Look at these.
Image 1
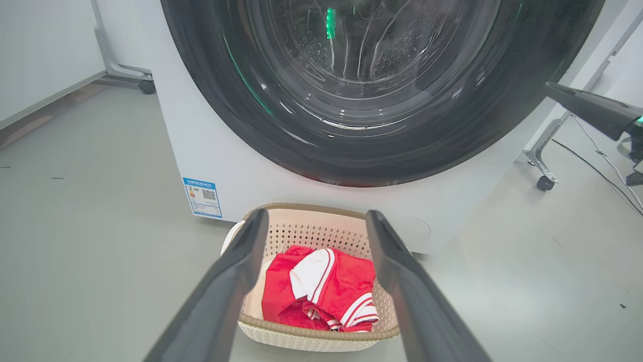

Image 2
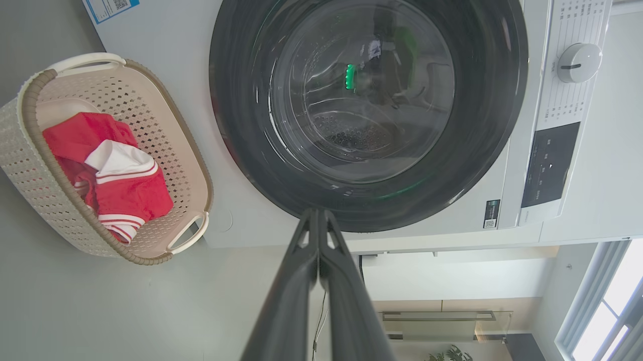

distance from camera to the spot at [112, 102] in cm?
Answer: 37.9 cm
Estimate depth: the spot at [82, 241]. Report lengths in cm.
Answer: 32.8 cm
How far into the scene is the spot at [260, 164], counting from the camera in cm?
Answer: 44.9 cm
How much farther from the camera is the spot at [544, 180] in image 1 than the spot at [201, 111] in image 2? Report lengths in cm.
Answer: 44.2 cm
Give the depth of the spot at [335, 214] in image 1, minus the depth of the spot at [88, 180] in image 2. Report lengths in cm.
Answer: 14.9 cm
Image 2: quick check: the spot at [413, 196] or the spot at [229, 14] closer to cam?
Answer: the spot at [229, 14]
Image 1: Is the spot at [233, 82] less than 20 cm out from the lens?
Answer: nope
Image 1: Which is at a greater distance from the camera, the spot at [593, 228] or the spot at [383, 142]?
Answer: the spot at [593, 228]
